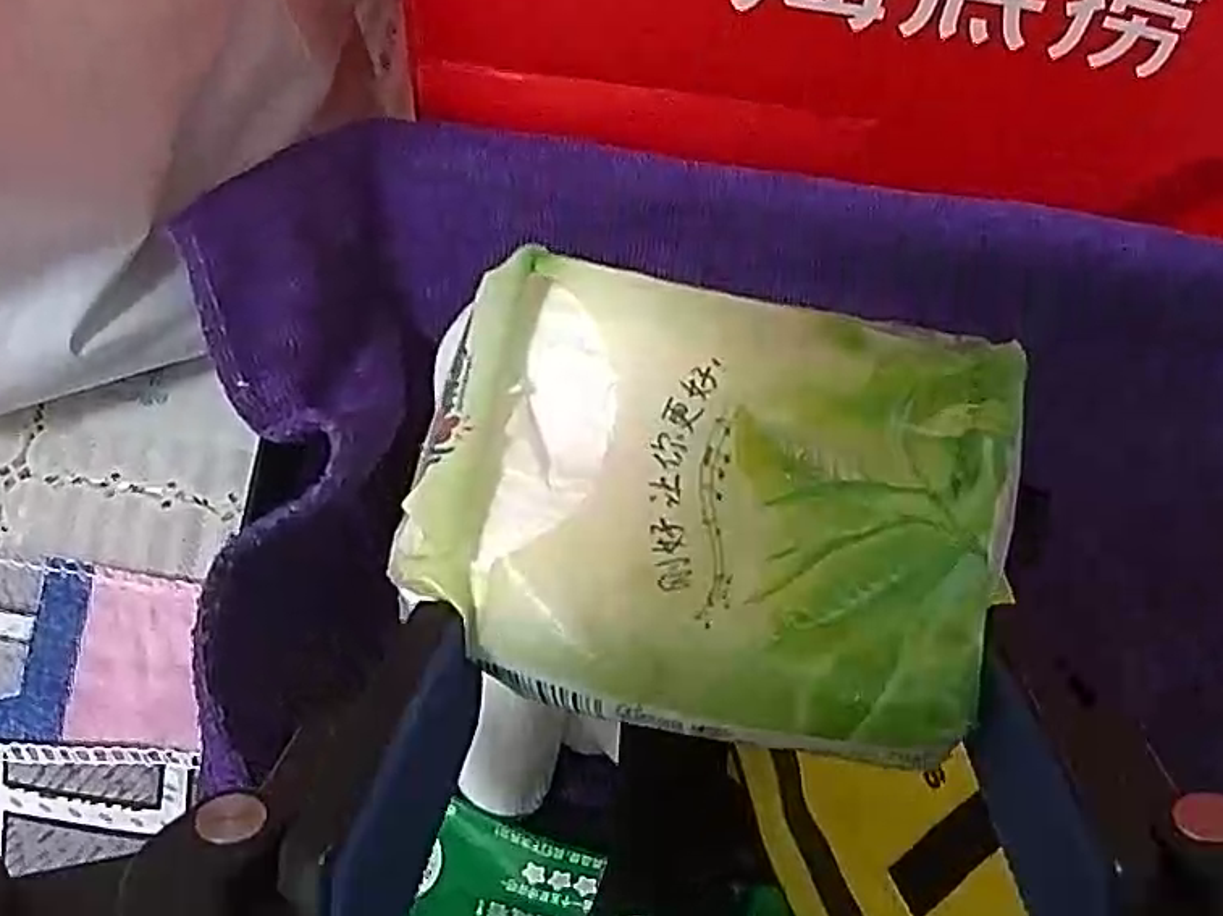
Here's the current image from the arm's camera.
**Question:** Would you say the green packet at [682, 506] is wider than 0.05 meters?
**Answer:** Yes.

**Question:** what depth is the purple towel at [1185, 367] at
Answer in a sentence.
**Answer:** From where the picture was taken, the purple towel at [1185, 367] is about 0.244 meters away.

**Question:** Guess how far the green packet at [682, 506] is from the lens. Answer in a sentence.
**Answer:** The distance between the lens and the green packet at [682, 506] is 0.115 meters.

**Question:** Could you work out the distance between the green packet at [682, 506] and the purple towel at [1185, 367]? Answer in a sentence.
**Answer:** The 3D distance between the green packet at [682, 506] and the purple towel at [1185, 367] comes to 0.184 meters.

